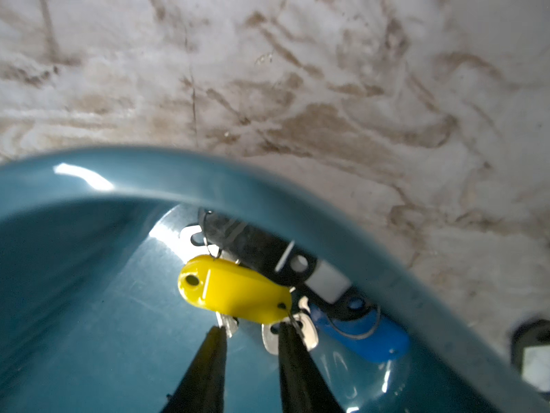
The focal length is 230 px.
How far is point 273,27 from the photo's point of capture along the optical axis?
0.261ft

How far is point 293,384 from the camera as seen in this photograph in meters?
0.068

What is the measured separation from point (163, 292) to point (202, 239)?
31mm

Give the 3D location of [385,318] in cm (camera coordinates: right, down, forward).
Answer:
(4.6, 4.4, 10.3)

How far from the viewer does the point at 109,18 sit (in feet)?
0.243

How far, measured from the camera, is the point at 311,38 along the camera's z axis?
0.268 feet

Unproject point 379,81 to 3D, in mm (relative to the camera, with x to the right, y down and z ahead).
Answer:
(37, -42, 87)

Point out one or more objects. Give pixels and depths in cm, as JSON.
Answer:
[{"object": "blue tag", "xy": [383, 343], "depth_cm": 10.5}, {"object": "yellow tag", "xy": [234, 289], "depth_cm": 9.4}, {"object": "black tag", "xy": [249, 243], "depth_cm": 8.7}]

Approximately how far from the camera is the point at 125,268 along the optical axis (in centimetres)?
9.5

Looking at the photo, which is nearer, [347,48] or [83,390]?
[347,48]

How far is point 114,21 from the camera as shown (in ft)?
0.244

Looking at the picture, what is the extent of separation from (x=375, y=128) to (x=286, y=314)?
7.9cm

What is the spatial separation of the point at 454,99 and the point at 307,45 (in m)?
0.057

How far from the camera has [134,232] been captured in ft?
0.297

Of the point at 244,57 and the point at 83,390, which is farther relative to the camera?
the point at 83,390

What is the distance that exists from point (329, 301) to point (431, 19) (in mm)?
99

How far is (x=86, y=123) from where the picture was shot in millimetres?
82
